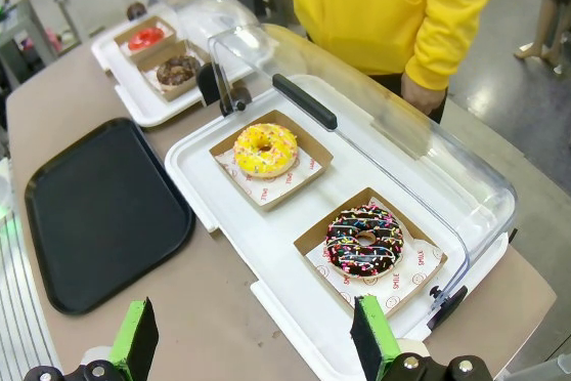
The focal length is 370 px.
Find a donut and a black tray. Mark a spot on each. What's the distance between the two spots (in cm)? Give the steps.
Donut: at (369, 222), depth ≈ 43.2 cm
Black tray: at (107, 214), depth ≈ 55.3 cm
Offset in the image plane ≈ 38.3 cm
Depth offset = 55.3 − 43.2 = 12.1 cm
Distance = √(offset in the image plane² + depth offset²) = √(38.3² + 12.1²) = 40.2 cm
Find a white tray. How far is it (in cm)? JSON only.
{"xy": [312, 316], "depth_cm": 41.7}
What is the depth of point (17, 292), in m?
0.60
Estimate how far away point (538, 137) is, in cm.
159.6
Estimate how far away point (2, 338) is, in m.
0.55
